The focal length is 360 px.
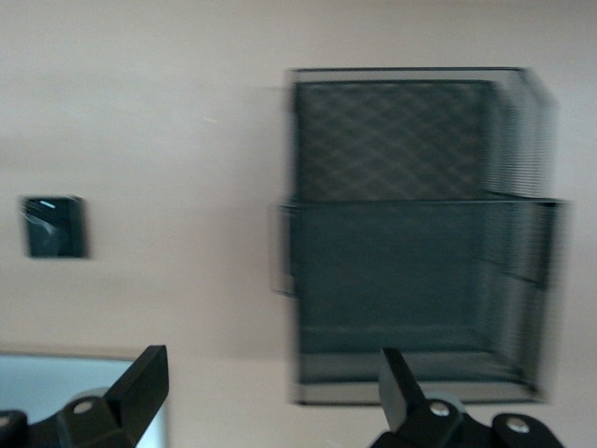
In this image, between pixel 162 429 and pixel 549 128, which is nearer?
pixel 549 128

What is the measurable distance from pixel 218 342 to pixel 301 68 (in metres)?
0.378

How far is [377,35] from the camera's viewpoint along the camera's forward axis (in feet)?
1.424

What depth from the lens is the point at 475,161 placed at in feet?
1.490

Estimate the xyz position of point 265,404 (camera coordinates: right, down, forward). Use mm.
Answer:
(-51, 257, 516)

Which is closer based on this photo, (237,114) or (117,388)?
(117,388)

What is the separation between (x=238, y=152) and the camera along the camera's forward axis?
0.459m

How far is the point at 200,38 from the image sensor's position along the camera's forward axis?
43.8 cm

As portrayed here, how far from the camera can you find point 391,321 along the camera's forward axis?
48.3 cm

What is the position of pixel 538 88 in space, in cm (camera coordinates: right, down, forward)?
(29.3, -16.9, 44.1)

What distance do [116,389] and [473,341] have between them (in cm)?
46.4

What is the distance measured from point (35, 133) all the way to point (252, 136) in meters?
0.278

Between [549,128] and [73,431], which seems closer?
[73,431]

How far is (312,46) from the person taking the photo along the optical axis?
43.7cm

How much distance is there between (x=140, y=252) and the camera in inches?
18.96

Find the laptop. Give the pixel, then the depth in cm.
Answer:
(56,397), 51.4 cm

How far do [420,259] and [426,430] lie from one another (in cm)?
39.2

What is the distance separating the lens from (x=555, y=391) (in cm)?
50.5
